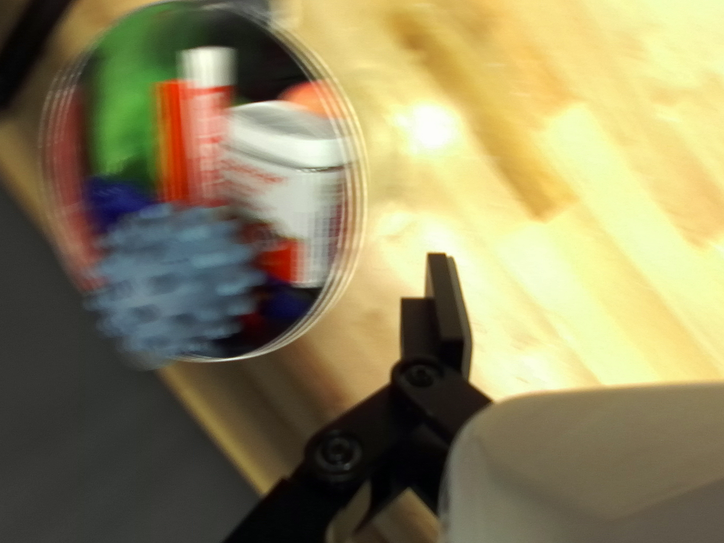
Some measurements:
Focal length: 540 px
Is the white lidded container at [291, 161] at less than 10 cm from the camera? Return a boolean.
False
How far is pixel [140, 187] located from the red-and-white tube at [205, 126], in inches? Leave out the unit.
2.6
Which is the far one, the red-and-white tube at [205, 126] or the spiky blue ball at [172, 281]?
red-and-white tube
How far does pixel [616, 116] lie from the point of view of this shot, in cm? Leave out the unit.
34.9
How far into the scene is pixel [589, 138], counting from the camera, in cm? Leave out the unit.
35.7
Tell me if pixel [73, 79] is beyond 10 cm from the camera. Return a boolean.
True
